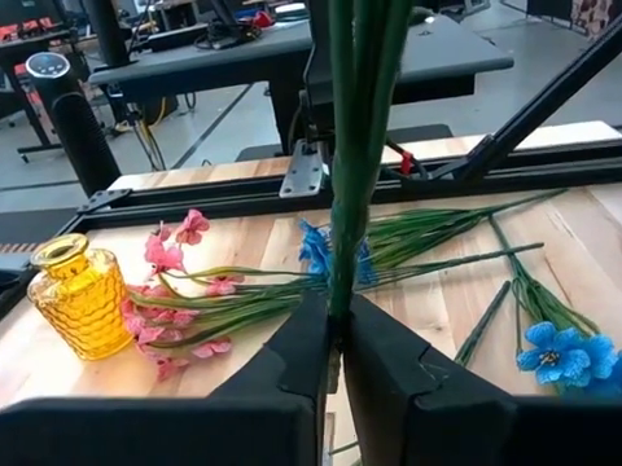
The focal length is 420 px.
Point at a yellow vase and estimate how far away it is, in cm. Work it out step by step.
Position in the image: (75, 289)
Edge pixels: (44, 245), (127, 342)
Size in pixels = √((127 − 44)² + (342 − 245)²) = 128 px
True size ≈ 10.8 cm
Depth = focal length × true size / size in pixels = 420 × 10.8 / 128 = 35.4 cm
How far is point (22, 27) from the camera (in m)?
3.473
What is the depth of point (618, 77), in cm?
317.9
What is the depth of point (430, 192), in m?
0.490
